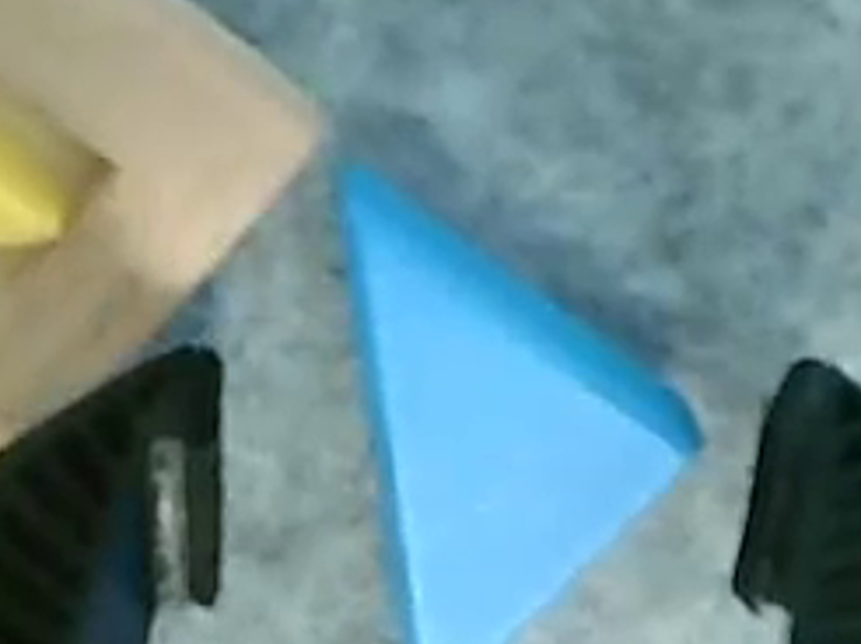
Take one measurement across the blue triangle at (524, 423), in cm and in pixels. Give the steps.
Real span ≈ 2.3 cm
Opposite edges: (380, 444), (682, 402)
Span in pixels = √((682 - 380)² + (444 - 402)²) = 305 px
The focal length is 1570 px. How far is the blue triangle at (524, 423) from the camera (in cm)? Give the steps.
Distance from the camera = focal length × real span / span in pixels = 1570 × 2.3 / 305 = 11.8 cm
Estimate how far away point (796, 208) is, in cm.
12.0
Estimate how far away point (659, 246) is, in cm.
12.1
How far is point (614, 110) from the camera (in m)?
0.117
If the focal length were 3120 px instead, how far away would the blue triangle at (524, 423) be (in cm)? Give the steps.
Distance from the camera = focal length × real span / span in pixels = 3120 × 2.3 / 305 = 23.5 cm
